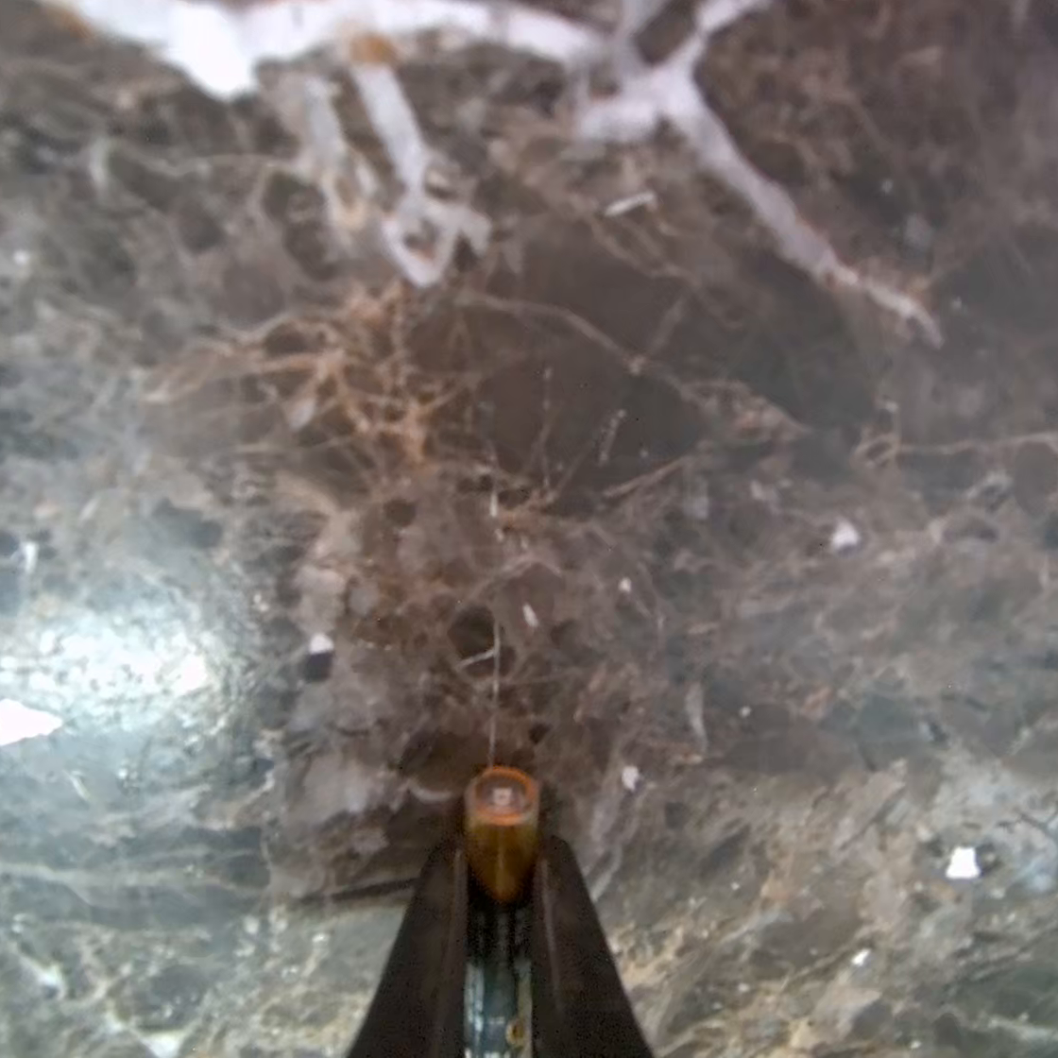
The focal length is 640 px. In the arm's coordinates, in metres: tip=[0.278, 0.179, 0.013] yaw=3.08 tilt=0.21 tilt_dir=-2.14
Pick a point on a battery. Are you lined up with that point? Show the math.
Battery: pixel (502, 813)
Where the gripper would land: (486, 875)
Offset right in the picture ≈ 0.002 m
Offset up in the picture ≈ 0.013 m
Picture right, in the arm's axes = (cos(yaw), sin(yaw)) = (cos(3.08), sin(3.08)) = (-0.998, 0.062)
Picture up, in the arm's axes = (-sin(yaw), cos(yaw)) = (-0.062, -0.998)
Move = offset right × picture right + offset up × picture up = 0.002 × (-0.998, 0.062) + 0.013 × (-0.062, -0.998) = (-0.003, -0.013) m
New position = tip + move = (0.278, 0.179) + (-0.003, -0.013) = (0.275, 0.166) m
Length of the move = √((-0.003)² + (-0.013)²) = 0.013 m
Lined up (within 0.02 m)? 0.013 < 0.02, so yes
